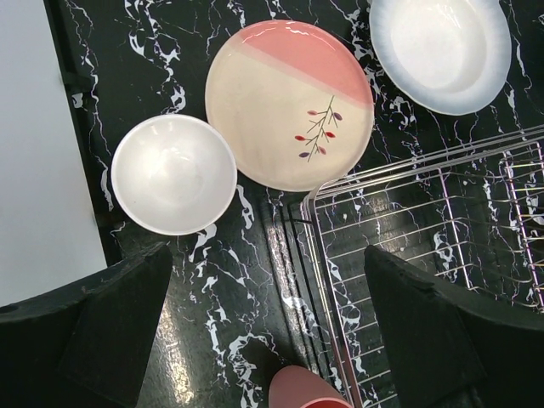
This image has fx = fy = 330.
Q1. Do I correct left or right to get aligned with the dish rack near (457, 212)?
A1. Right

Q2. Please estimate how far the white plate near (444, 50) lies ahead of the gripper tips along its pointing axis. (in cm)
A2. 37.6 cm

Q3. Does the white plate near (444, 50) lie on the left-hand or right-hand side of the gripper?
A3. Right

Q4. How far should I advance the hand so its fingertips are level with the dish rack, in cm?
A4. 21.0 cm

